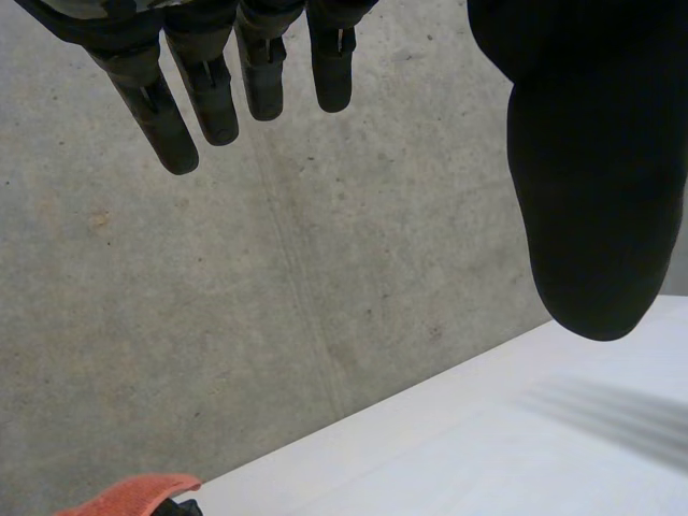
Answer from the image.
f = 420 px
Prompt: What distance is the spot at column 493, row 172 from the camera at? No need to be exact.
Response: Looks like 82 cm.

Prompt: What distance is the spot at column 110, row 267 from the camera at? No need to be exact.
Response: Looks like 58 cm.

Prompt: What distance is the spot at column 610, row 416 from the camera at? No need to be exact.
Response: Looks like 48 cm.

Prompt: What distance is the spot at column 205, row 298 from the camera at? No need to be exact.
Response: Looks like 63 cm.

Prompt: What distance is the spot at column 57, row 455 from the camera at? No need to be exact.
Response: Looks like 56 cm.

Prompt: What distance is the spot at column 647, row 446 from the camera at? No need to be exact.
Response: Looks like 41 cm.

